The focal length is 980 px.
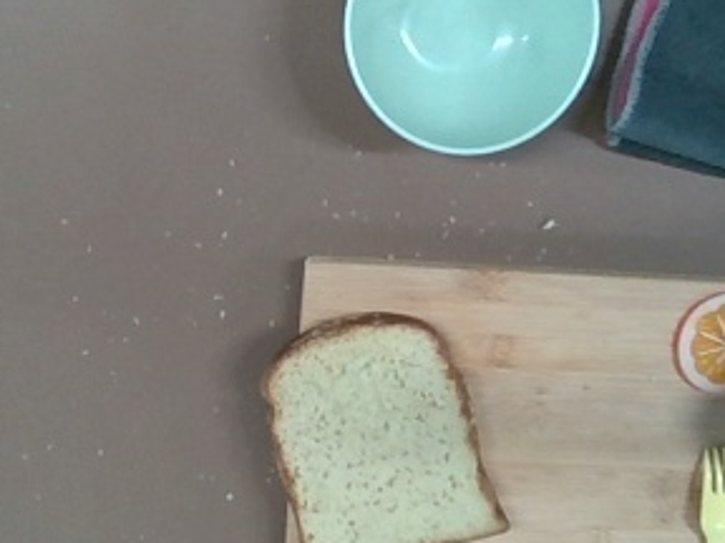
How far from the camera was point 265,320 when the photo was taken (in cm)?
54.1

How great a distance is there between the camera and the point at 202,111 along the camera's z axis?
0.507 meters

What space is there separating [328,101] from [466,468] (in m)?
0.211

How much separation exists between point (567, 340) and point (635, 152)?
0.108 metres

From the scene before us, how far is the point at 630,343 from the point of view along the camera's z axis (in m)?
0.548

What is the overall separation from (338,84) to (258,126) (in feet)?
0.158

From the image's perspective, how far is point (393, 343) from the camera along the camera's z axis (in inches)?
20.31

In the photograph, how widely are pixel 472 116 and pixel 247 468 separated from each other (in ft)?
0.777

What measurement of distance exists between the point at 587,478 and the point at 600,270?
119 mm

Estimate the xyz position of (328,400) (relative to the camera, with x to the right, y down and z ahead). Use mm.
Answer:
(-19, 68, 521)

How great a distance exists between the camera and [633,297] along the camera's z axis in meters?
0.542

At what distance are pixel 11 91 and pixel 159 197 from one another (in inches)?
3.76

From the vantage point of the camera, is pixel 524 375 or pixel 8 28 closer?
pixel 8 28

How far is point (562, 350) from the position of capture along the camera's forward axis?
54.5cm

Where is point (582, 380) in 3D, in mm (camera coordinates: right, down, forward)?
(119, 59, 551)

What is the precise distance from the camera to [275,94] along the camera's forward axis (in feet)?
1.669

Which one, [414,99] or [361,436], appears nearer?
[414,99]

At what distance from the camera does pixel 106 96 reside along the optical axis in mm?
500

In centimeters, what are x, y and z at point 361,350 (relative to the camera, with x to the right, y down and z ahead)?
(-0.2, 4.1, 51.6)

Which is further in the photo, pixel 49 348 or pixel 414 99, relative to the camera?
pixel 49 348

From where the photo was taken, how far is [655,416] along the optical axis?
0.560m
